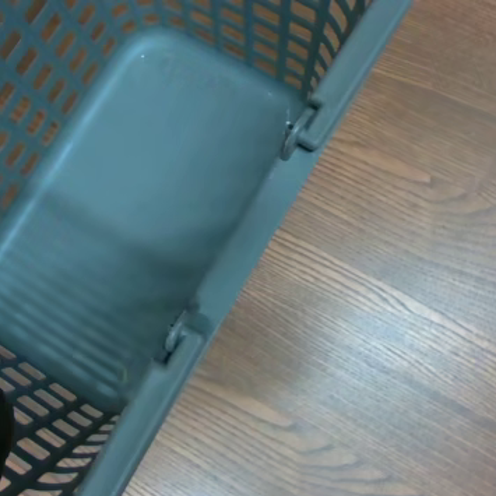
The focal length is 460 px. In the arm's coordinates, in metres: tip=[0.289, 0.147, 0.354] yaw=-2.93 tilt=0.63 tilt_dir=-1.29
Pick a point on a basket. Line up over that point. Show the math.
Basket: pixel (63, 146)
Spot straight below the gripper: (270, 349)
Error right in the image ≈ -0.216 m
Error up in the image ≈ 0.204 m
Image right, in the arm's axes = (cos(yaw), sin(yaw)) = (cos(-2.93), sin(-2.93)) = (-0.978, -0.210)
Image up, in the arm's axes = (-sin(yaw), cos(yaw)) = (0.210, -0.978)
Move = error right × image right + error up × image up = -0.216 × (-0.978, -0.210) + 0.204 × (0.210, -0.978) = (0.254, -0.154) m
New position = tip + move = (0.289, 0.147) + (0.254, -0.154) = (0.543, -0.007) m
Distance to move = √(0.254² + (-0.154)²) = 0.297 m
Lined up before moving (within 0.02 m)? 0.297 ≥ 0.02, so no
